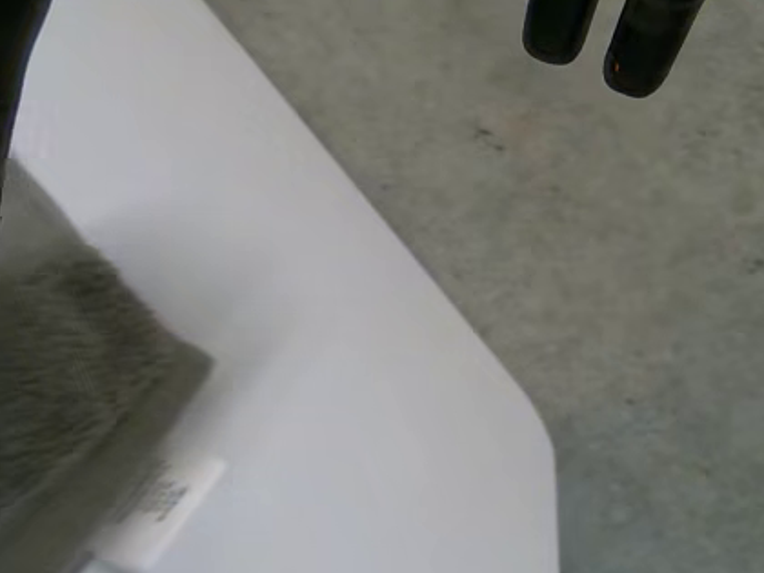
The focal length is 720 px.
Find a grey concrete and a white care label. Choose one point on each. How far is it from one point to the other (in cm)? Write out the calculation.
Grey concrete: at (695, 264), depth ≈ 55.1 cm
White care label: at (164, 499), depth ≈ 25.0 cm
Difference in the image plane ≈ 34.2 cm
Depth difference = 55.1 − 25.0 = 30.1 cm
Total distance = √(difference in the image plane² + depth difference²) = √(34.2² + 30.1²) = 45.6 cm
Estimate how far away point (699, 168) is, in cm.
53.0
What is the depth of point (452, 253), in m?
0.60
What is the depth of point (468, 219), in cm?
58.4
